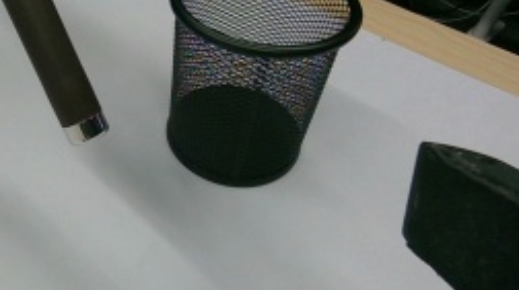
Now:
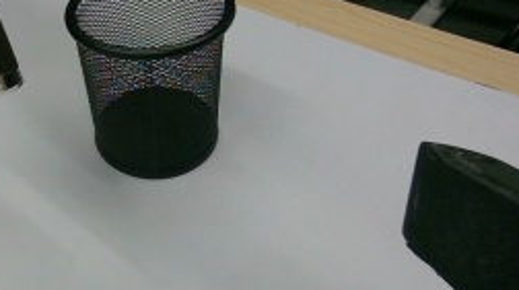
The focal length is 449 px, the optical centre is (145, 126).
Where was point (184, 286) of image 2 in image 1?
out of view
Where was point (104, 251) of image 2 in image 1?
[177, 260]
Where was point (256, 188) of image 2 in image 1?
[343, 210]
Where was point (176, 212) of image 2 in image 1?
[255, 226]
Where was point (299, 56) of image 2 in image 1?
[385, 72]
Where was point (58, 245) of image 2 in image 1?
[127, 246]
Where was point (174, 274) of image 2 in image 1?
out of view
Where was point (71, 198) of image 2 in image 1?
[140, 195]
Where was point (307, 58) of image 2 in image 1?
[394, 75]
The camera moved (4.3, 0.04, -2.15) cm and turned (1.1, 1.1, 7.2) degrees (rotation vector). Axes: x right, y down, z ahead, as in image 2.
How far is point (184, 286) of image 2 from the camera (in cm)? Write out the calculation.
In image 1: out of view, so can't triangulate
Depth: about 22.8 cm
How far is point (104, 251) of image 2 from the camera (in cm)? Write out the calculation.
In image 1: (177, 260)
Lens distortion: small
With the camera's turn undone = (177, 260) rotated by (-1.1, -1.1, -7.2) degrees = (186, 265)
Disparity in x = 186 - 104 = 82 px
Pixels from centre = 186 - 145 = 41 px
Depth = (focal length * move right - pixels from centre * move ahead) / disparity = (449 * 4.3 - 41 * (-2.15)) / 82 = (1930.7 - (-88.15)) / 82 = 2018.85 / 82 = 24.6 cm
